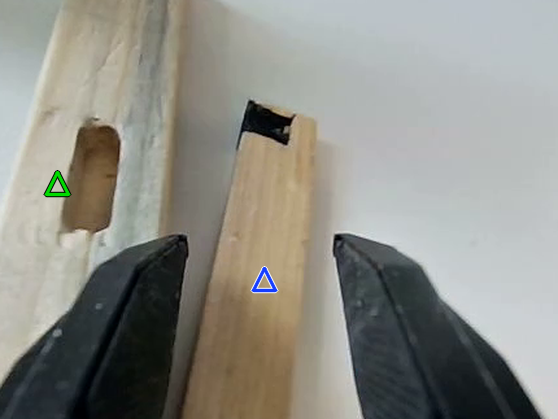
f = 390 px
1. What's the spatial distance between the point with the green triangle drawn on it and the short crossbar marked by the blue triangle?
Roughly 5.8cm.
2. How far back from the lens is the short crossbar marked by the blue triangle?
Roughly 10.7cm.
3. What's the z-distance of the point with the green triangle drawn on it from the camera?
Roughly 9.9cm.
